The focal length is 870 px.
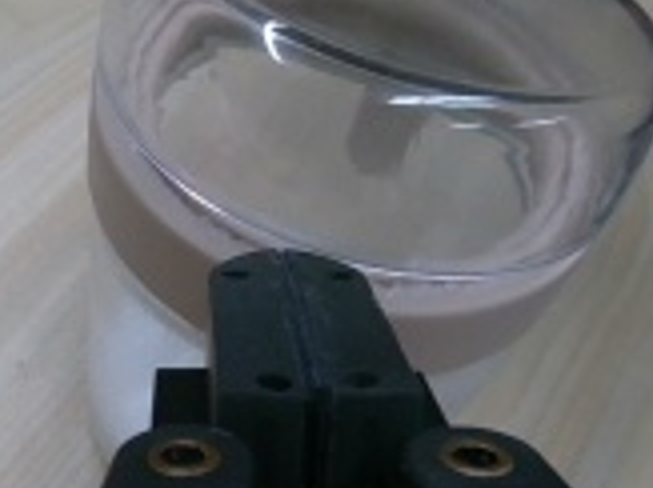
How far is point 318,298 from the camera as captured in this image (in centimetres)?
10.2

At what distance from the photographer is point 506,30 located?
16.1 centimetres

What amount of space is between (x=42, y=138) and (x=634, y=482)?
0.593 ft

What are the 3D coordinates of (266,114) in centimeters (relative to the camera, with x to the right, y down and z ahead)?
(-0.8, -1.7, 11.5)

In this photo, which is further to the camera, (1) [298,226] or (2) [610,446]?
(2) [610,446]

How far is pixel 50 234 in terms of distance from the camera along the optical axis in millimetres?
223

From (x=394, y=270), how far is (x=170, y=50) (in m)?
0.042

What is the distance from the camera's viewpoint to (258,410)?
8.3 centimetres

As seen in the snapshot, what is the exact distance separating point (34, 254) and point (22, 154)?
3.6cm

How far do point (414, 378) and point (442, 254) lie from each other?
0.123 ft

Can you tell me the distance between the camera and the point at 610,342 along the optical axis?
243mm

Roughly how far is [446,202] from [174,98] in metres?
0.039

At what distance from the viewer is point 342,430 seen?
83 mm

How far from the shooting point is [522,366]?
23.0cm

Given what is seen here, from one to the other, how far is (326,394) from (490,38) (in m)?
0.096

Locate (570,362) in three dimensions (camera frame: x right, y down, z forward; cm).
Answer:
(6.3, 3.1, 23.5)

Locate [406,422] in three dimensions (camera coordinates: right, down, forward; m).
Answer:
(0.008, 0.017, 0.084)

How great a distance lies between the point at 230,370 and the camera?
0.086 m

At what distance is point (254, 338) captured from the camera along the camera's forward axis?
9.2cm
